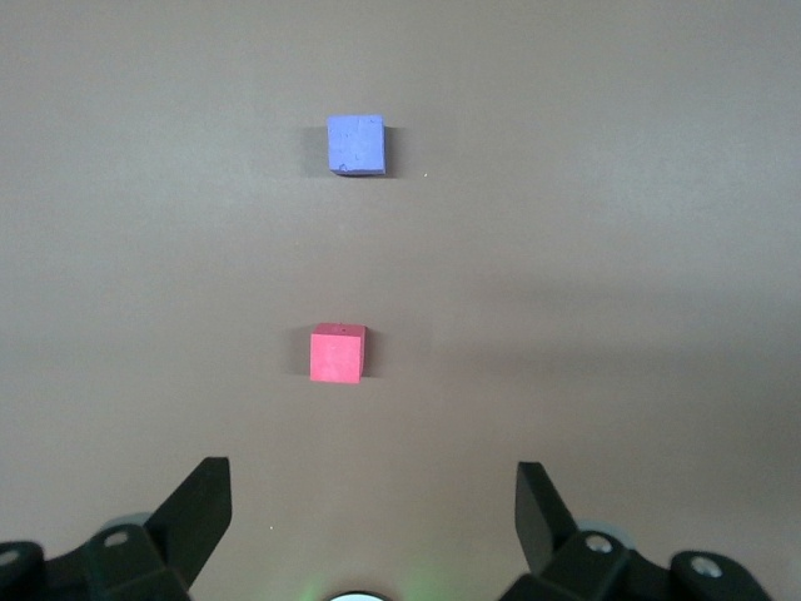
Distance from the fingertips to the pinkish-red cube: 0.43 metres.
